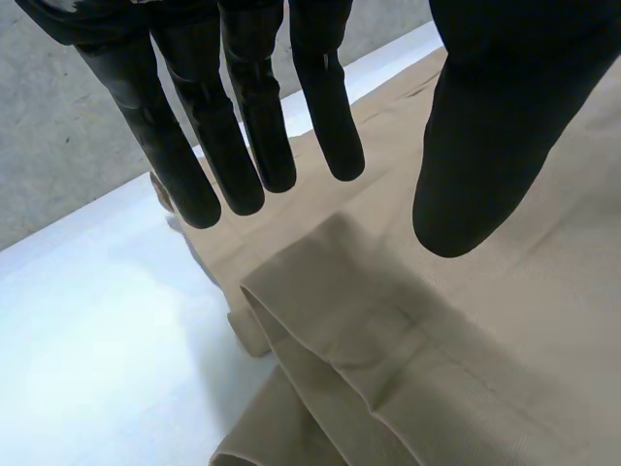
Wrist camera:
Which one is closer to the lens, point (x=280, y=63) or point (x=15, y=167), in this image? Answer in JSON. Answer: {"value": "point (x=15, y=167)"}
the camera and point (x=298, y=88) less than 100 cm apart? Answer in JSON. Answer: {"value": true}
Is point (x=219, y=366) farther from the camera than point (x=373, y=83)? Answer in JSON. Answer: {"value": false}
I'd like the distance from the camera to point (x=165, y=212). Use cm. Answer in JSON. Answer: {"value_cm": 45.2}
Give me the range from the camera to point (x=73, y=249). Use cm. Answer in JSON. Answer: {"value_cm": 46.1}
